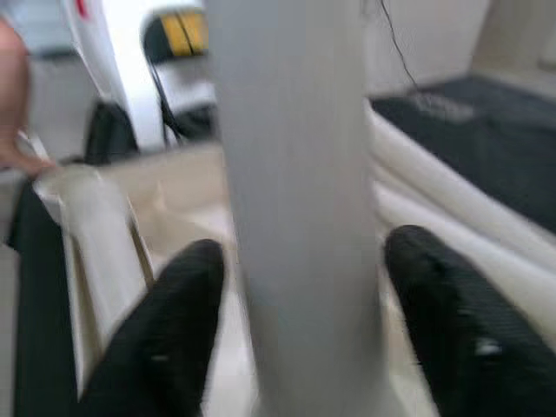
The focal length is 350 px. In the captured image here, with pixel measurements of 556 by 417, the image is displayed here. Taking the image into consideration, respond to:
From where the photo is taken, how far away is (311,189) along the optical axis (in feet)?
0.27

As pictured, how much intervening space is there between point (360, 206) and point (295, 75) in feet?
0.11

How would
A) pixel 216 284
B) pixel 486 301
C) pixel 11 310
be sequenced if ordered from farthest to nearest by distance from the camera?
1. pixel 11 310
2. pixel 216 284
3. pixel 486 301

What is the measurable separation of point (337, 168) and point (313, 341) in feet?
0.14

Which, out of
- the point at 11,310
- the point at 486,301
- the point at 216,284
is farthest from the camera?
the point at 11,310

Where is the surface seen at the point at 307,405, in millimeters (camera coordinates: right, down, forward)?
(7, 48, 85)

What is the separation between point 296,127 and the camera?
8.1 centimetres

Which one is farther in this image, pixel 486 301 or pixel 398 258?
pixel 398 258

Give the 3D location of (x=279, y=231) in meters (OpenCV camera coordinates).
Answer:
(0.000, 0.006, 0.083)

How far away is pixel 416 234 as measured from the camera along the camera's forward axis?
97 millimetres

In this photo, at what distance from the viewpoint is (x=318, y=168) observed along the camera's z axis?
0.08 meters

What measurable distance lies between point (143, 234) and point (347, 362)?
242 millimetres

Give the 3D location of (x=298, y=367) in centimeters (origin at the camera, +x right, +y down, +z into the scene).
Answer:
(0.5, 3.9, 8.5)

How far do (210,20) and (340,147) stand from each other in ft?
0.15

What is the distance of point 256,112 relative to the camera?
0.270 ft

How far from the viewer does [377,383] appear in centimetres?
8.8

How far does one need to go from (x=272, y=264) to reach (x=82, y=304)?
194 mm

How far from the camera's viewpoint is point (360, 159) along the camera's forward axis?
8.6 centimetres

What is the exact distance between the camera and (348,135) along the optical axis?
83mm

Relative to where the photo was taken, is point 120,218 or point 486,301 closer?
point 486,301

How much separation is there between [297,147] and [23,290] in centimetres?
28.8

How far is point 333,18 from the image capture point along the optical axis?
0.08m

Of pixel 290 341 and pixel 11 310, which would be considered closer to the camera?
pixel 290 341
